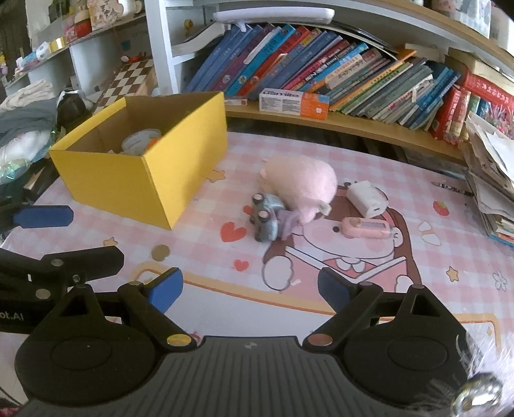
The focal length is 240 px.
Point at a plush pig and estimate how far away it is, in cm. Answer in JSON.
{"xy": [302, 181], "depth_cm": 27.9}
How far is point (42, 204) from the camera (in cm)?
37.7
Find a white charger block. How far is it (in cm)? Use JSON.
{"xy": [366, 199], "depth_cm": 30.9}
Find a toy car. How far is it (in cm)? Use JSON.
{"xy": [266, 204], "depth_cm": 28.6}
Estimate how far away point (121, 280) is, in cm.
26.1
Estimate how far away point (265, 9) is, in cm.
29.4
